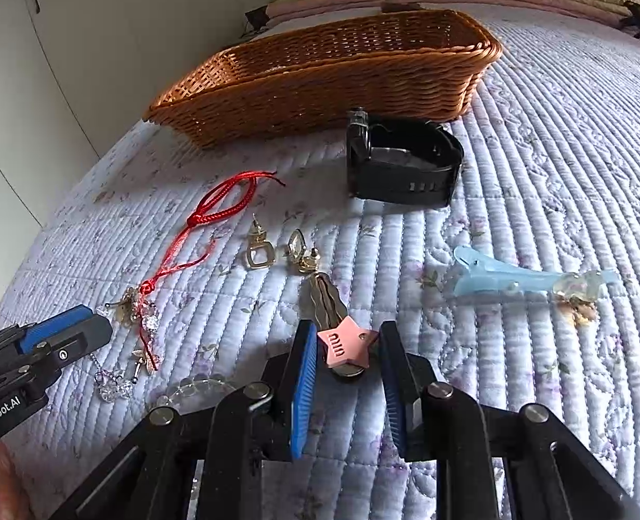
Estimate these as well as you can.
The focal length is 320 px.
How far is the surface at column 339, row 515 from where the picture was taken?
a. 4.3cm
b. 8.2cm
b. 8.2cm
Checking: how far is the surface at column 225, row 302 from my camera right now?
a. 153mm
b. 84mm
a. 153mm
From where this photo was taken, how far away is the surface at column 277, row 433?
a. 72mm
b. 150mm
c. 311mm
a. 72mm
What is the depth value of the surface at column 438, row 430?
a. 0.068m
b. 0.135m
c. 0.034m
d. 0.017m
a. 0.068m
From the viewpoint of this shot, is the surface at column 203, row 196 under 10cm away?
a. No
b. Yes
a. No
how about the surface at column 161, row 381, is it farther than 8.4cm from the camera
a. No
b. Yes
b. Yes
